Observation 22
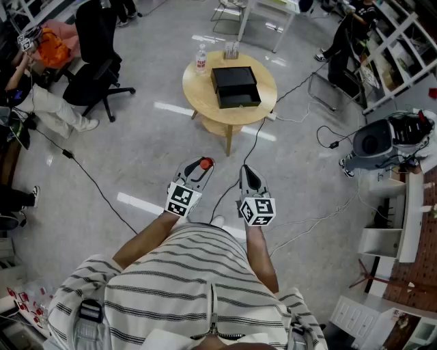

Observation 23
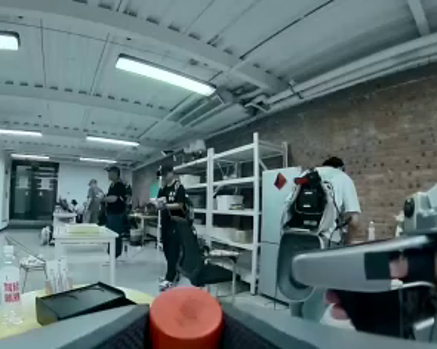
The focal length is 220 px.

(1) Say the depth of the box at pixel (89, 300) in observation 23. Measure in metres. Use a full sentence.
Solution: The distance between the lens and the box at pixel (89, 300) in observation 23 is 0.52 meters.
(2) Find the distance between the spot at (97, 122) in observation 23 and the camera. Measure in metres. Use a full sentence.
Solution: Judging by eye, the spot at (97, 122) in observation 23 is 4.34 meters from the camera.
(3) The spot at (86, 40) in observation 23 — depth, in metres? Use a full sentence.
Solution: The depth at the spot at (86, 40) in observation 23 is 2.06 meters.
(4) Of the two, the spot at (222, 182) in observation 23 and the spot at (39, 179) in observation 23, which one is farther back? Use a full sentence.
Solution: Looking at the spot at (222, 182) in observation 23 and the spot at (39, 179) in observation 23, the one further back is the spot at (39, 179) in observation 23.
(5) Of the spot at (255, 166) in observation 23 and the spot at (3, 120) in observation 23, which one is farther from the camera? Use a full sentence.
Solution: Of the pair the spot at (3, 120) in observation 23 and the spot at (255, 166) in observation 23, the one farther out is the spot at (3, 120) in observation 23.
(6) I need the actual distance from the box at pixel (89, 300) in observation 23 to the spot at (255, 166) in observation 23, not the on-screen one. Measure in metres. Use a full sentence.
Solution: From the box at pixel (89, 300) in observation 23 to the spot at (255, 166) in observation 23 it is 2.43 meters.
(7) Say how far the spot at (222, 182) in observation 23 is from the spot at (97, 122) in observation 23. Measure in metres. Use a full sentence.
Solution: The real-world distance between the spot at (222, 182) in observation 23 and the spot at (97, 122) in observation 23 is approximately 3.16 meters.
